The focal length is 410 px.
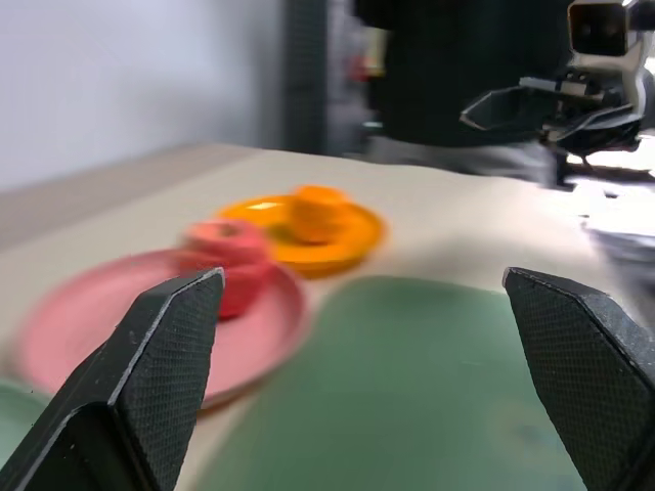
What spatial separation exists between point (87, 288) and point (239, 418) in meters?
0.177

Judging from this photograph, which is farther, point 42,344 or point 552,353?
point 42,344

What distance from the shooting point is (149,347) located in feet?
0.211

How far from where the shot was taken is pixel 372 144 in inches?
37.80

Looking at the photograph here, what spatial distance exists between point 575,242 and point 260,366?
1.420 ft

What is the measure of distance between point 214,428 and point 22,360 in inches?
4.87

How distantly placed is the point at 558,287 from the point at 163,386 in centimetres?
7.6

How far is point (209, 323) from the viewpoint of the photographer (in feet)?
0.300

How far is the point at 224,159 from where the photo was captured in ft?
2.647

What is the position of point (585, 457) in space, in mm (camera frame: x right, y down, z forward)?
(45, 37, 70)

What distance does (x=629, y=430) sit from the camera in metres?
0.061

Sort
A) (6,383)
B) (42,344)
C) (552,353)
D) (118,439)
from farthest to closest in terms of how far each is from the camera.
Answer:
(42,344) → (6,383) → (552,353) → (118,439)

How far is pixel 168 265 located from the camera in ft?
1.173

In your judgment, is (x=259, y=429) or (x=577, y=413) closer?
(x=577, y=413)

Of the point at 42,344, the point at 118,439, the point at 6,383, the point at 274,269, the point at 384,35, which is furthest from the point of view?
the point at 384,35

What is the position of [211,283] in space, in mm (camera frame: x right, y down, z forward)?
(-27, 9, 93)

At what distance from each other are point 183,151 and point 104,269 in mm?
566

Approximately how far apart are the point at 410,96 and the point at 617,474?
2.961 feet

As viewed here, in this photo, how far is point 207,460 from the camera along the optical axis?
201 mm

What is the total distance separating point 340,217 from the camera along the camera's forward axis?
436 millimetres

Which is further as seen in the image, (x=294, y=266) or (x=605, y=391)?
(x=294, y=266)

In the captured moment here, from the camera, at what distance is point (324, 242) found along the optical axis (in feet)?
1.460

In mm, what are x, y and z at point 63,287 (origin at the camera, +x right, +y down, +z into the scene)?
(-200, 31, 302)
